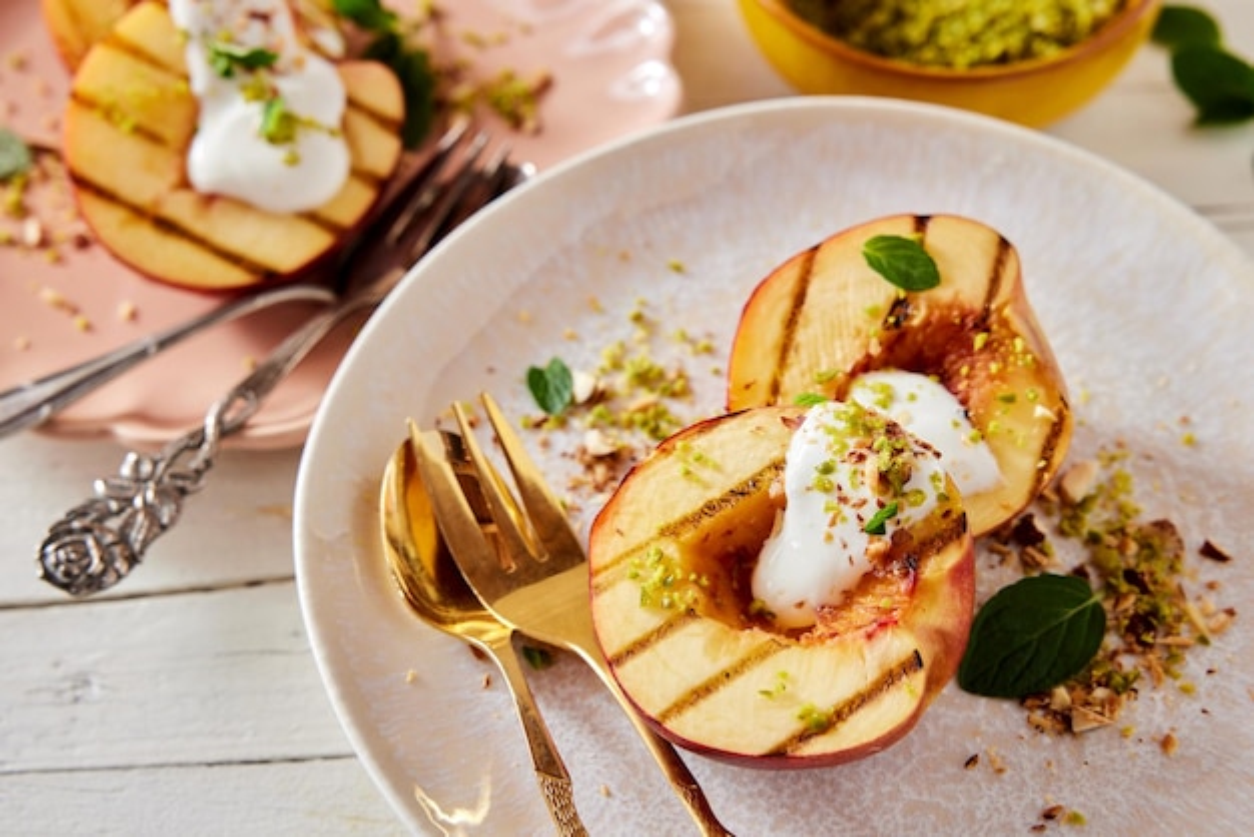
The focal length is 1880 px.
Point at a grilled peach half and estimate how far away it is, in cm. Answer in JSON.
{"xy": [742, 647], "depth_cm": 33.7}
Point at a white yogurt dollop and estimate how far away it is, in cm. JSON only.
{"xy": [838, 509], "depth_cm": 33.9}
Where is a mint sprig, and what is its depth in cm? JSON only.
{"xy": [1032, 637], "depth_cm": 36.3}
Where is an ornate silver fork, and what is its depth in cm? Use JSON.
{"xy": [191, 457], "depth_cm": 40.5}
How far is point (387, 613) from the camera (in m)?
0.37
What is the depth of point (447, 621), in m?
0.37
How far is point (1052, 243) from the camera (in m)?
0.42
